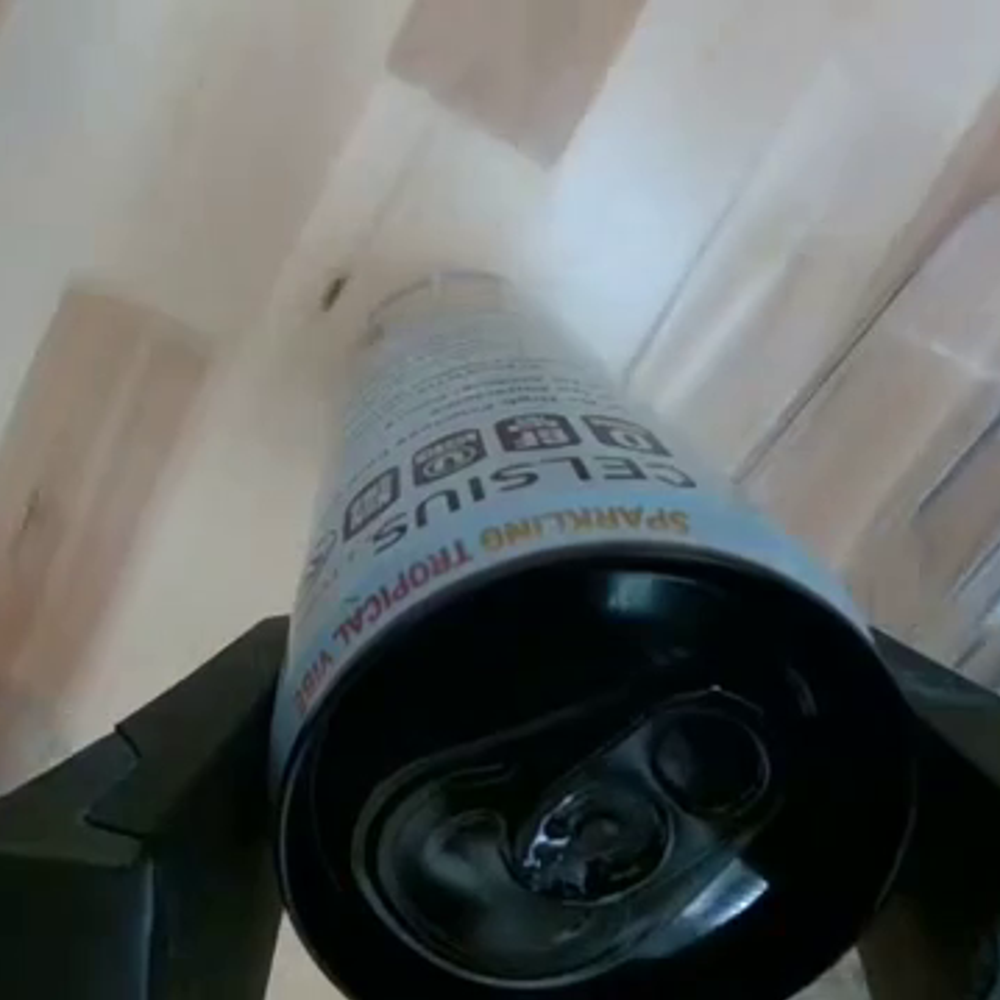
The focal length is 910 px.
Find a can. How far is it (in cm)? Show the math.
Position in the image: (591, 750)
Edges: (291, 636), (867, 636)
Apparent size = 867 - 291 = 576 px
Actual size ≈ 4.9 cm
Distance = focal length * actual size / apparent size = 910 * 4.9 / 576 = 7.7 cm
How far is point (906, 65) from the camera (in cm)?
21.9
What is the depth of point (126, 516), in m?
0.228
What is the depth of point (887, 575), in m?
0.263
